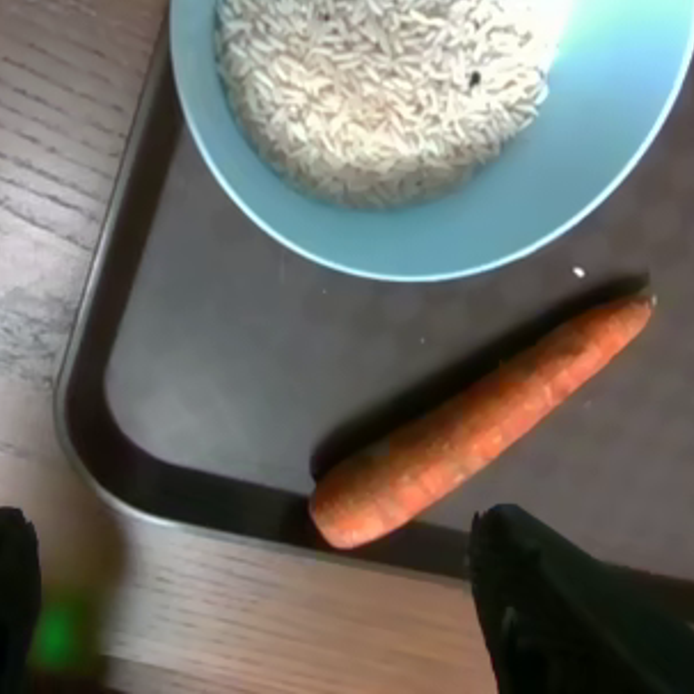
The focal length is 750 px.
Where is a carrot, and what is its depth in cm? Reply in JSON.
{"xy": [383, 486], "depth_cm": 24.3}
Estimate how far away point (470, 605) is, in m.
0.305
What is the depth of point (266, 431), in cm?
25.9
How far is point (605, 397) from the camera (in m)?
0.266
